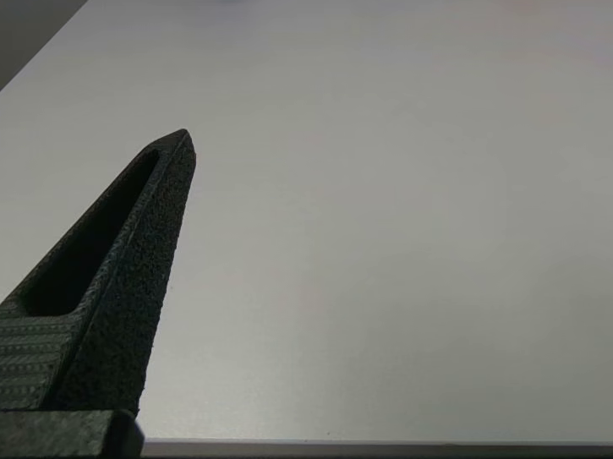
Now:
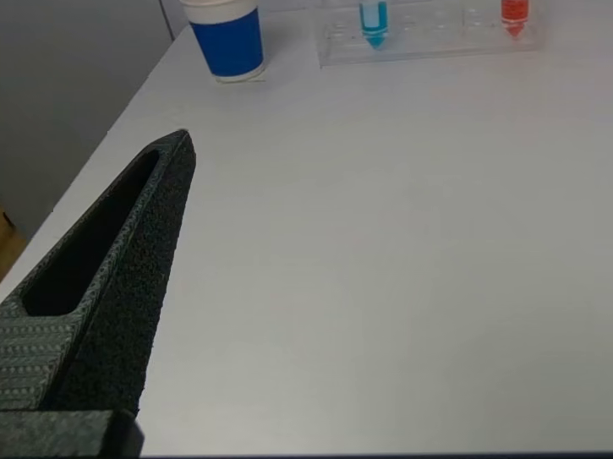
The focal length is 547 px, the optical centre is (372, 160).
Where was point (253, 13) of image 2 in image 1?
out of view
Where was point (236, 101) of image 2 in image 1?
[204, 13]
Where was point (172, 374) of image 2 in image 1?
hidden
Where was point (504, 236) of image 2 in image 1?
[506, 172]
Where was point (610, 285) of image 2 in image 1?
out of view
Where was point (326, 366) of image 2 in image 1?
[290, 309]
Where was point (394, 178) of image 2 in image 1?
[381, 103]
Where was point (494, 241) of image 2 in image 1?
[494, 177]
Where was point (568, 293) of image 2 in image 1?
[580, 239]
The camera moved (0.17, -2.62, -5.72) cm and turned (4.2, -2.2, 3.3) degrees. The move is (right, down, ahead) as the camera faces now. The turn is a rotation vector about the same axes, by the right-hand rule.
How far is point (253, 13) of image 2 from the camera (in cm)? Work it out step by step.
Same point in image 1: out of view, so can't triangulate
Depth ≈ 55.2 cm
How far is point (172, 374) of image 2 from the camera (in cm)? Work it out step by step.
Same point in image 1: hidden, so can't triangulate
Depth ≈ 31.6 cm
